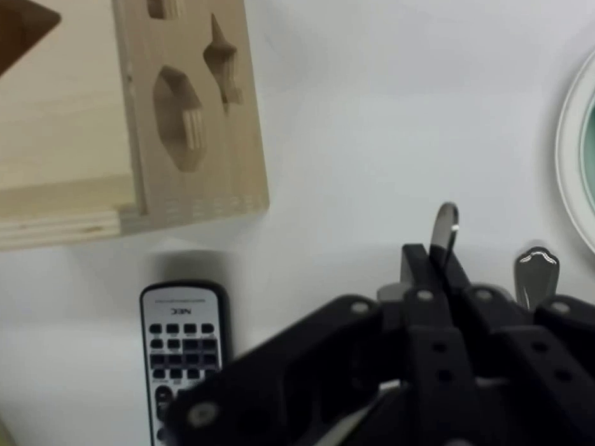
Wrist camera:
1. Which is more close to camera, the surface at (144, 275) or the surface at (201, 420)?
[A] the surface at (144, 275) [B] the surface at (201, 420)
B
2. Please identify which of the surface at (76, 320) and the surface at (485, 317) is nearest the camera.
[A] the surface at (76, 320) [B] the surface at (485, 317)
B
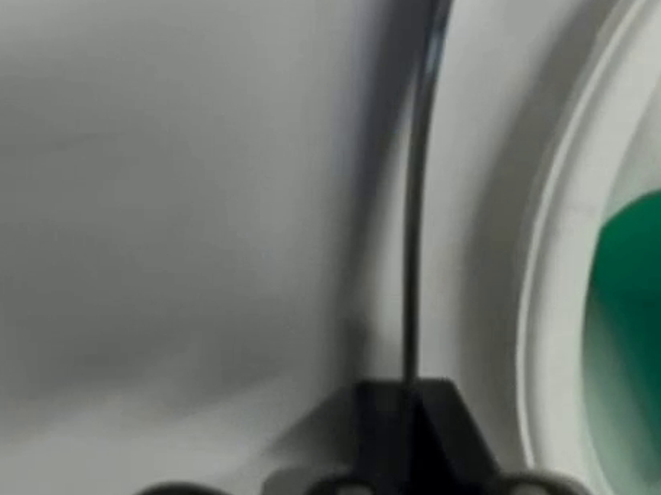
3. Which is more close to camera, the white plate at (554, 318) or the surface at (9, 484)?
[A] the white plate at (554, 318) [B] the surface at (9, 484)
B
